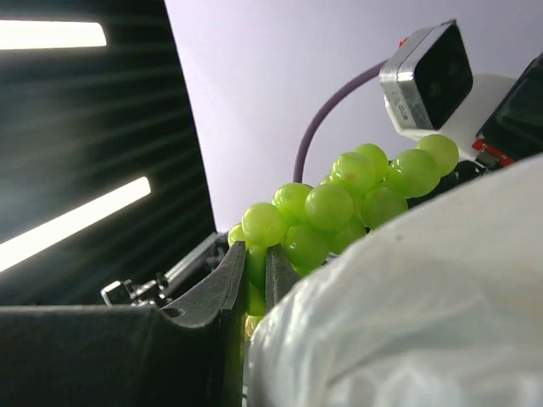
Depth to the spot at pixel <478, 32>, please. Tell me briefly.
=> 21.6 inches, roughly.
camera to the spot at pixel <383, 387> distance pls
Tell me briefly.
=> Maybe 1.1 inches.
How long would a straight line from the spot at pixel <502, 63> to the spot at pixel <62, 322> be? Tell me briefly.
=> Straight line: 27.6 inches.
